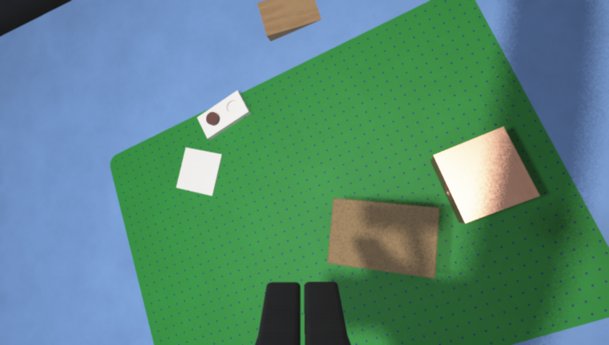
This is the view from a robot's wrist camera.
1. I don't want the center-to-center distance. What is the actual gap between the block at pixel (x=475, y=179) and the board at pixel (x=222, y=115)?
Around 0.235 meters
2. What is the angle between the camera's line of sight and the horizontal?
Around 73 degrees
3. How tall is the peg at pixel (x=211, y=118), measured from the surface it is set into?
Around 0.006 meters
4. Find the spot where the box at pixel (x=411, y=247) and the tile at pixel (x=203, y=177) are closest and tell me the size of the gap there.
Around 0.169 meters
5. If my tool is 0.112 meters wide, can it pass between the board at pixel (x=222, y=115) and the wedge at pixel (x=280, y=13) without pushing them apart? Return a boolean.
False
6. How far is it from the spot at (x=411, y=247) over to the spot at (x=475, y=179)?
Around 0.094 meters
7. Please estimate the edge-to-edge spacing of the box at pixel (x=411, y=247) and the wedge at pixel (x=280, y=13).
Around 0.232 meters
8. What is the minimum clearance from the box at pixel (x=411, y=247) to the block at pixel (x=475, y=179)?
Around 0.016 meters
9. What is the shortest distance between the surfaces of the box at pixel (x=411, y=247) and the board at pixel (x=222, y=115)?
Around 0.166 meters
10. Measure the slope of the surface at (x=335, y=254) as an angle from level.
Around 0 degrees
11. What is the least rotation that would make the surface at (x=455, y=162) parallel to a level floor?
Around 0 degrees
